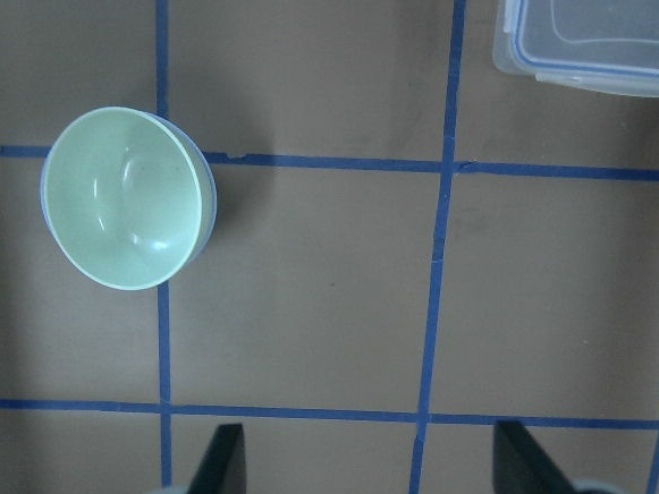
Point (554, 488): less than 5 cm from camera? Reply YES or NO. NO
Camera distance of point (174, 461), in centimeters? Approx. 51.5 cm
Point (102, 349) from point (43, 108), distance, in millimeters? Approx. 221 mm
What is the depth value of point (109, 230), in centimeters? Approx. 44.8 cm
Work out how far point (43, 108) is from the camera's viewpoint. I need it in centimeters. Approx. 45.1 cm
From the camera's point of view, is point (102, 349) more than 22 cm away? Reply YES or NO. YES
